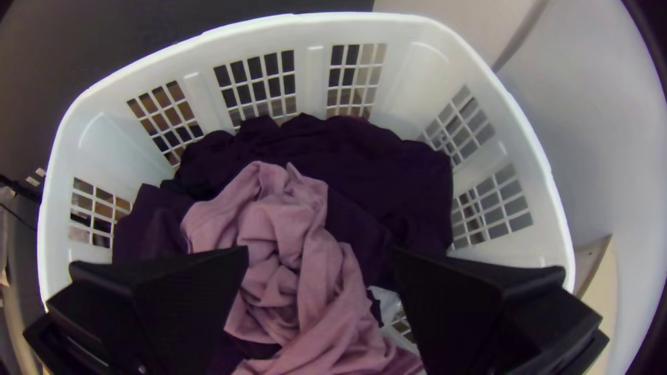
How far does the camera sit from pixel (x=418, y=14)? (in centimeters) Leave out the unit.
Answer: 51.4
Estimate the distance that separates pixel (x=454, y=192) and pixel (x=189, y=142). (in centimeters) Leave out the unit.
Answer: 41.0
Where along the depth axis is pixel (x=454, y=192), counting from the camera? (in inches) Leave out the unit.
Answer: 12.7
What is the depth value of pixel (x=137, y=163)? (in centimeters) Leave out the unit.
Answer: 28.4
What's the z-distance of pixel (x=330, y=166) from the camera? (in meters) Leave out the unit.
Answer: 0.283
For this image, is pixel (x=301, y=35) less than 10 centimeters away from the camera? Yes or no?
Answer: No.
